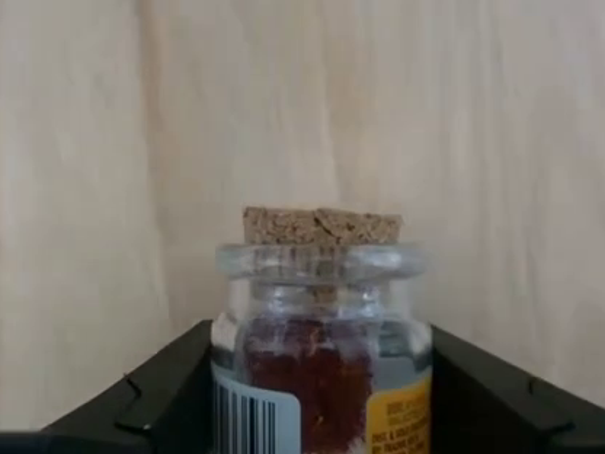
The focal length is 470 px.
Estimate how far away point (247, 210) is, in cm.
12.3
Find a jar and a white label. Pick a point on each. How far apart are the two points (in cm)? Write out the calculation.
Jar: pixel (322, 364), depth ~ 7.2 cm
White label: pixel (256, 413), depth ~ 7.5 cm
Offset in the image plane ~ 1.3 cm
Depth offset = 7.5 - 7.2 = 0.3 cm
Distance = sqrt(offset in the image plane**2 + depth offset**2) = sqrt(1.3**2 + 0.3**2) = 1.3 cm
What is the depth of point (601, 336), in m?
0.118
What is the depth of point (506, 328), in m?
0.120
